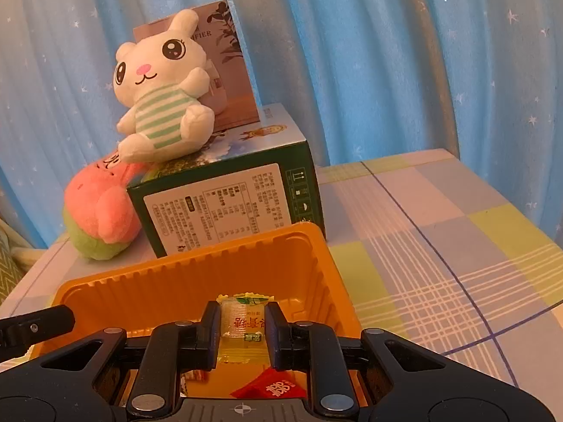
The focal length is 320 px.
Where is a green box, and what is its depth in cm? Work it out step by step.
Position in the image: (251, 182)
Edges: (129, 194), (313, 166)
Apparent span = √((313 - 129)² + (194 - 166)²) = 186 px
Physical span ≈ 20.0 cm
Distance from the camera = focal length · physical span / apparent span = 320 · 20.0 / 186 = 34.4 cm
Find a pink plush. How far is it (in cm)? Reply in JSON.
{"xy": [97, 203], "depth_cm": 41.5}
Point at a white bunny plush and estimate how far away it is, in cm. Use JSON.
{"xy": [160, 75], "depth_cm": 31.6}
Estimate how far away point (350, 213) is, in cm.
40.9
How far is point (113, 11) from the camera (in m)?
0.587
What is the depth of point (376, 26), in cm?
47.3
